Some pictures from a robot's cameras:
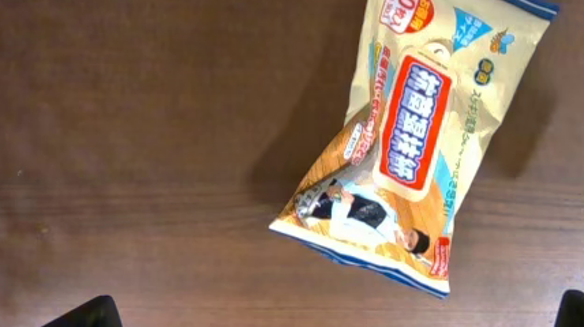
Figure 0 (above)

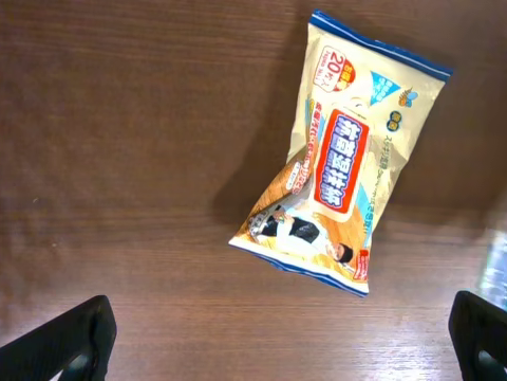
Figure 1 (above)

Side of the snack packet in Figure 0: right.
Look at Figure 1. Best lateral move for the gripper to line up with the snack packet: right.
